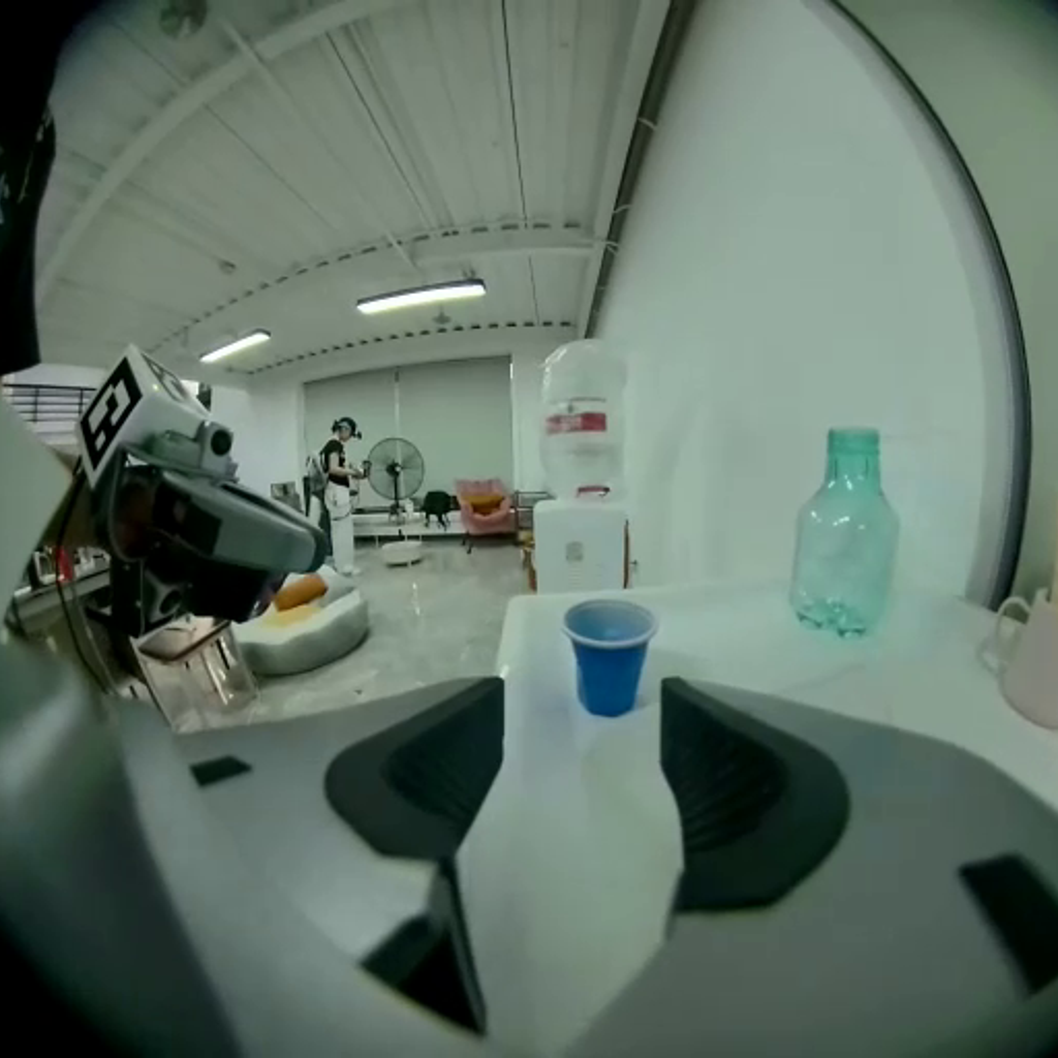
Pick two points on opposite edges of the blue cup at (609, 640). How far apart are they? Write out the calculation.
True size ≈ 9.3 cm
Edges: (609, 600), (609, 716)
Apparent size = 716 - 600 = 116 px
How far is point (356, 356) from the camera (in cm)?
381.4
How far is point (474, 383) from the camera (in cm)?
406.1
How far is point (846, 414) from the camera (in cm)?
40.1
